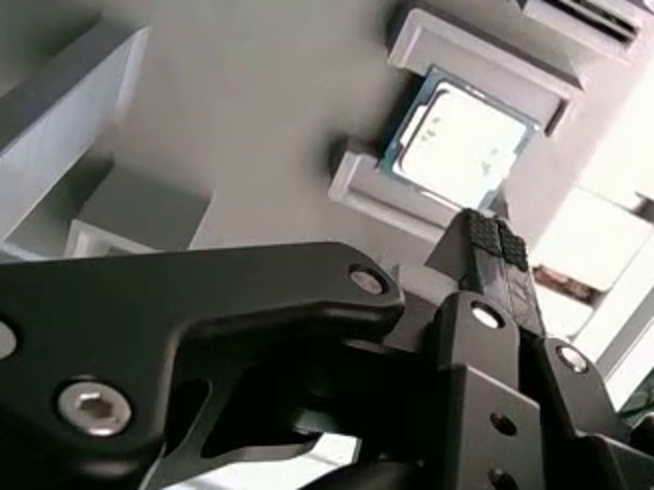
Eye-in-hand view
### Along the viewing direction, how far away is the cpu at x=457, y=141 in centimetres?
about 24.4 centimetres

### What's the distance from my viewpoint to the spot at pixel x=205, y=181 in centimetres?
about 27.4 centimetres

### Are the camera and the spot at pixel x=41, y=273 separated by more than 3.9 centimetres? Reply YES or NO.
YES

### At what distance from the camera does the spot at pixel x=51, y=417 appear in centimetres?
about 7.1 centimetres

### In this picture, how far from the camera is the spot at pixel x=45, y=379 in centimetres?
about 7.5 centimetres

### Along the viewing direction, how far away is the spot at pixel x=47, y=411 in centimetres?
about 7.2 centimetres

### Guess how far the spot at pixel x=239, y=231 is from the lens. Report lengths in centimetres.
about 28.2 centimetres

